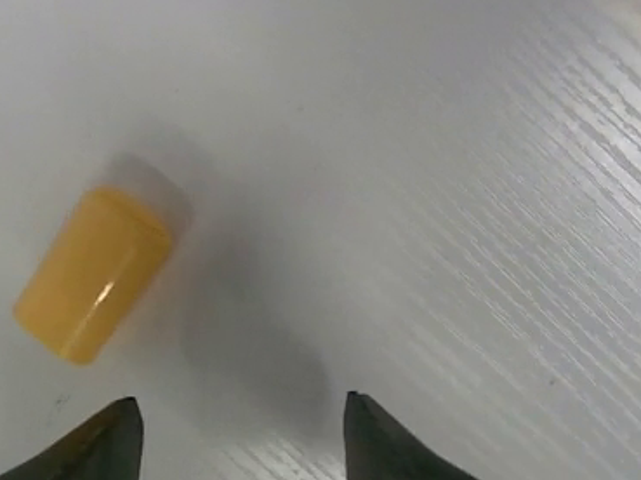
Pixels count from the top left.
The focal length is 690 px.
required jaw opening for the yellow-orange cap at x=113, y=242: 2.3 cm
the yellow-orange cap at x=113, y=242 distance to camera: 15.4 cm
